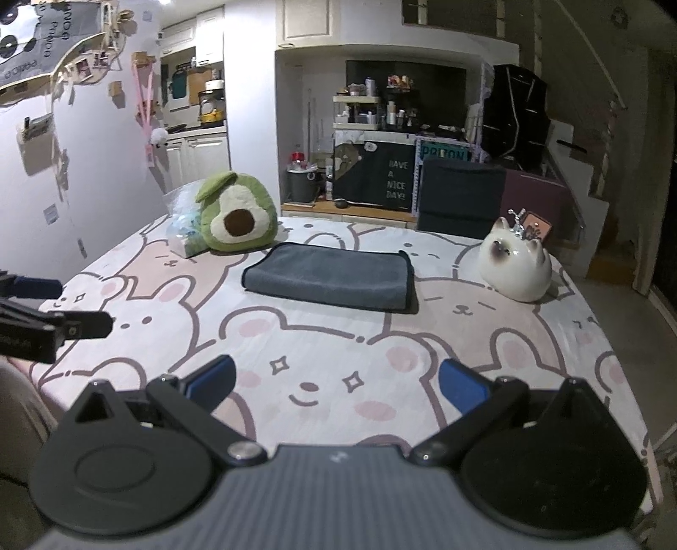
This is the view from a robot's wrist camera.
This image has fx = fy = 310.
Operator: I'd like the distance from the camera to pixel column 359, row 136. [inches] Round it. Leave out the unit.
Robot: 82
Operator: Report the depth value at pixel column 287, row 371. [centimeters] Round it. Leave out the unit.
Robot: 40
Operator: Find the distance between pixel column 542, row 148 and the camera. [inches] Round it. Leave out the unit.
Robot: 64
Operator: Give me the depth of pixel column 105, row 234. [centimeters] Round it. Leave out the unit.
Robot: 95
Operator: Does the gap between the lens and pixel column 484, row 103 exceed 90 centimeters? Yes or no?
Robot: yes
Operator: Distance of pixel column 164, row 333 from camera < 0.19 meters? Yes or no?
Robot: no
